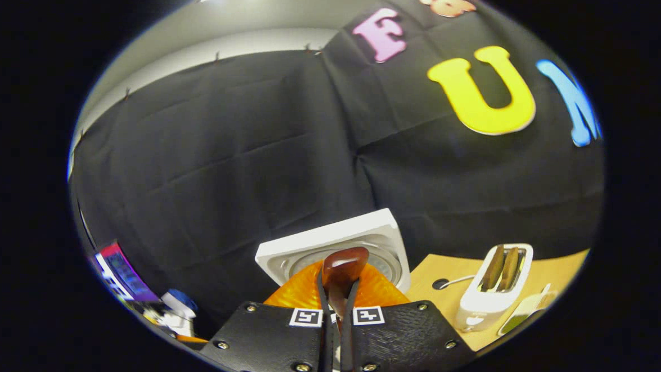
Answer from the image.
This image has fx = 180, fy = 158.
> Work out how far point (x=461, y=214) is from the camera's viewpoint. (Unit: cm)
51.0 cm
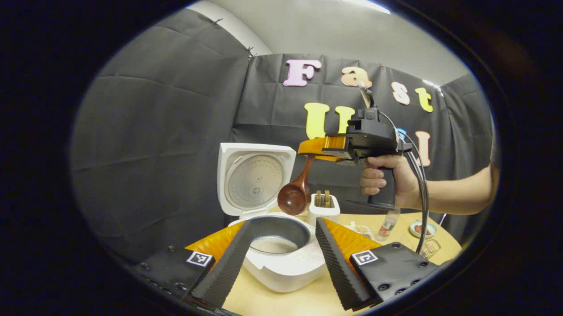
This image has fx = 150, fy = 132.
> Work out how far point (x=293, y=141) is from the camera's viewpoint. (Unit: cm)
95.7 cm
